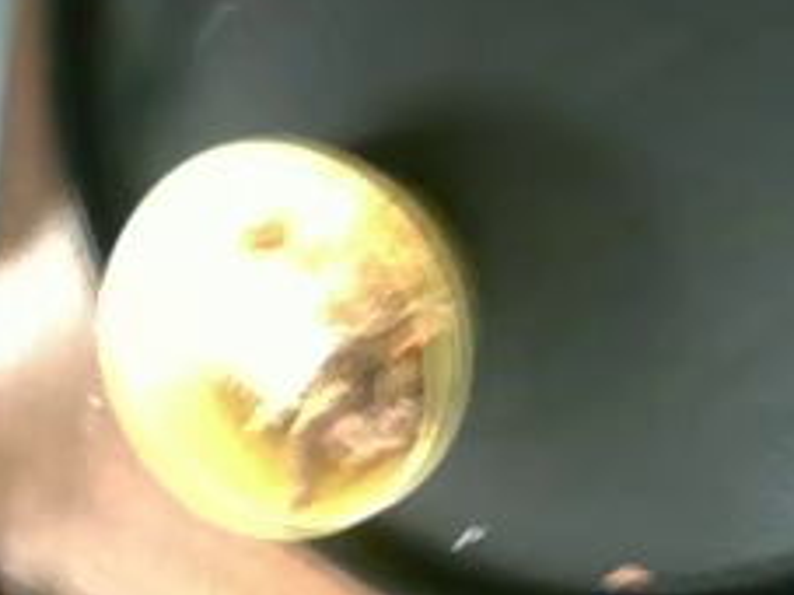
Edge to edge, the yellow bowl at 190,313 spans 124 mm.
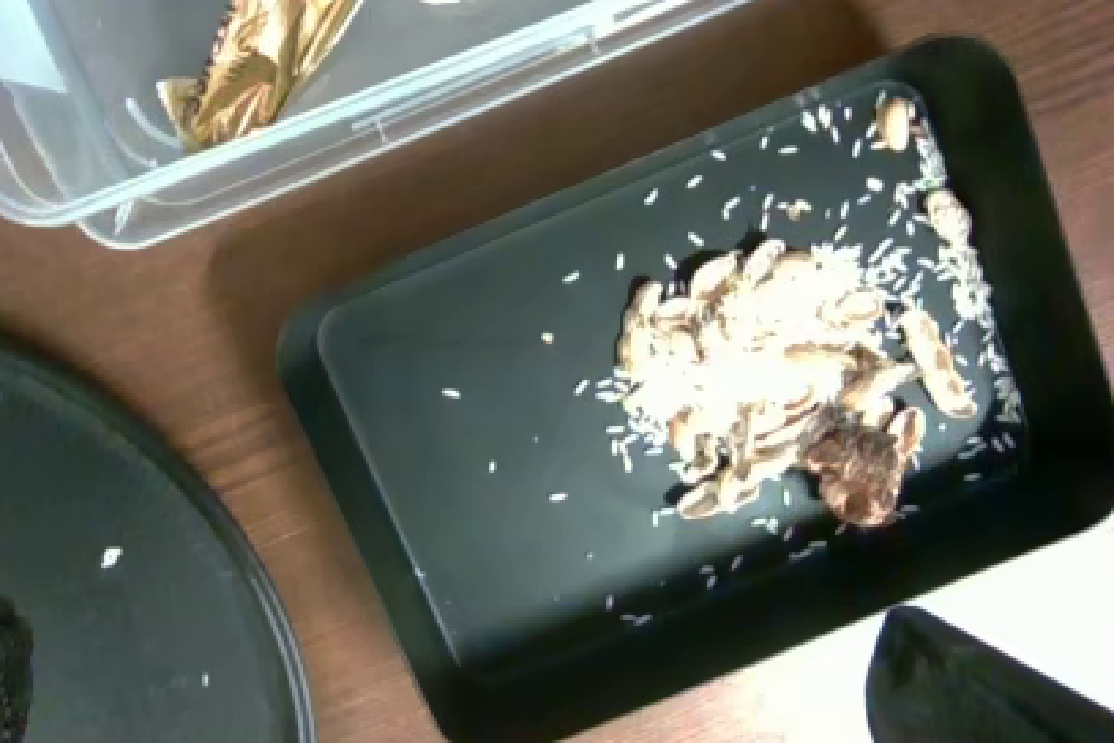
Edge to edge, the black rectangular tray at 525,550 spans 189 mm.
